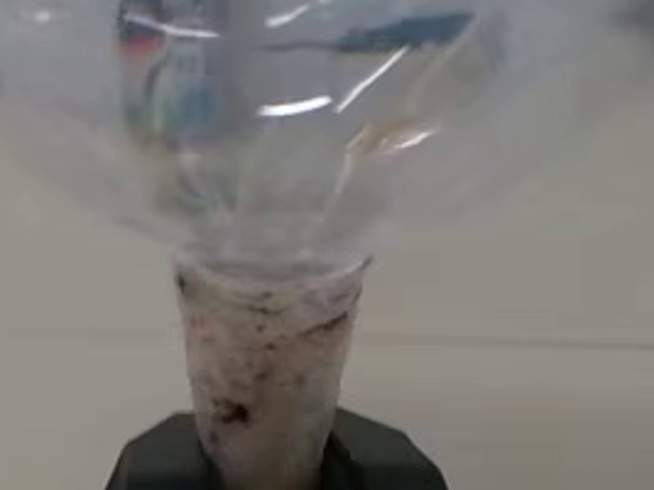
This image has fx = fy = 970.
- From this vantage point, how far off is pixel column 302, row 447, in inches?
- Pixel column 302, row 447 sits about 3 inches away.
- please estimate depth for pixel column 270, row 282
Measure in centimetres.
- The depth is 7 centimetres.
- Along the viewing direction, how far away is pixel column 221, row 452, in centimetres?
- Around 8 centimetres.
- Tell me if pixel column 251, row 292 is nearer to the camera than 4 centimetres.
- No.
